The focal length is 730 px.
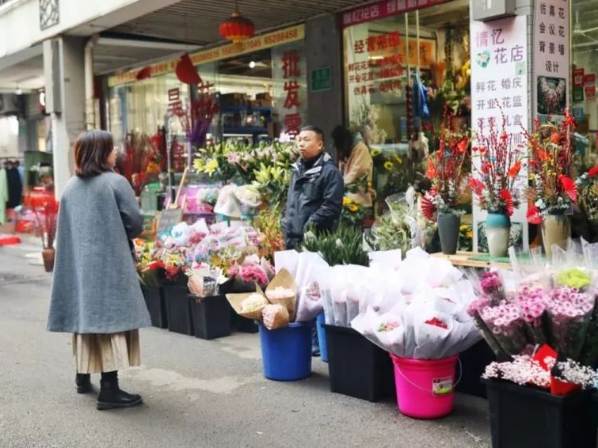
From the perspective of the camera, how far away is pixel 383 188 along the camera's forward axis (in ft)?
34.1

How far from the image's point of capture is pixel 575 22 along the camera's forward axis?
8.61 metres

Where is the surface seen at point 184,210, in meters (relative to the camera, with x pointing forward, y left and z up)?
(9.97, 1.55, 0.18)

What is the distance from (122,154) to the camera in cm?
1402

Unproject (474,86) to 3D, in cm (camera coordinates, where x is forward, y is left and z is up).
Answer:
(625, -150, 118)

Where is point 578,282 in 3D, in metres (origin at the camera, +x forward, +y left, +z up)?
(3.62, -1.40, -0.29)

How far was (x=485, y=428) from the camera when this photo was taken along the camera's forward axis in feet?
14.3

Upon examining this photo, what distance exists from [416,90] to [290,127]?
8.59 feet

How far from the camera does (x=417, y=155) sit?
10.1 meters

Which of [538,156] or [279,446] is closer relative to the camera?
[279,446]

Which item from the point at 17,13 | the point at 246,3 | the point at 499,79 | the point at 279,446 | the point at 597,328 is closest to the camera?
the point at 597,328

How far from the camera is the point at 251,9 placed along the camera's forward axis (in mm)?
10951

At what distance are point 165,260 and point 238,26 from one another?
435cm

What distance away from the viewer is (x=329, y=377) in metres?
5.48

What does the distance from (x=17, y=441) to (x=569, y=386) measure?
3.18 m

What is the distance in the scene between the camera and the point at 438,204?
5.69m

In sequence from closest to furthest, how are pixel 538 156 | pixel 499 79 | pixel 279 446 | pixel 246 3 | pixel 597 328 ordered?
pixel 597 328, pixel 279 446, pixel 538 156, pixel 499 79, pixel 246 3

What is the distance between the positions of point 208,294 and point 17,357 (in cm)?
174

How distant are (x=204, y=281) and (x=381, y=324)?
273 centimetres

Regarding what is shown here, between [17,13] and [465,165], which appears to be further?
[17,13]

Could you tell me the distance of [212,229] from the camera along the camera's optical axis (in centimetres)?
759

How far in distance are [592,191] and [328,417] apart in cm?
235

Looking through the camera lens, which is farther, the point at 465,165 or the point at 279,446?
the point at 465,165
